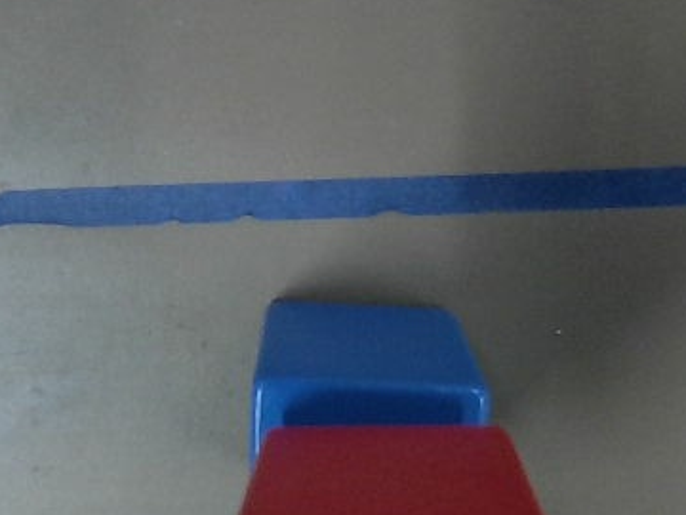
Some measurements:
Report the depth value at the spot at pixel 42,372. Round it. 23 cm
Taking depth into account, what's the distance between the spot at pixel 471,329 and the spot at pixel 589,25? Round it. 8 cm
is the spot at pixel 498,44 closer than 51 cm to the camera Yes
